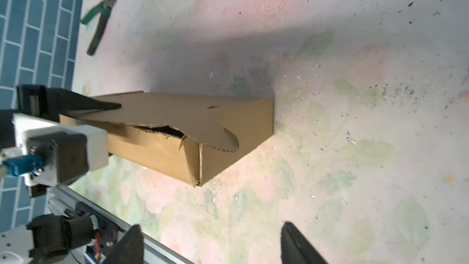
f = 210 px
Prompt: can u tell if the box seen at (185, 136) is left or right of gripper
Response: left

Prompt: What's the forward offset of the box seen at (185, 136) from the fingertips along the tool axis? I need it in millimetres. Number only.
Response: 75

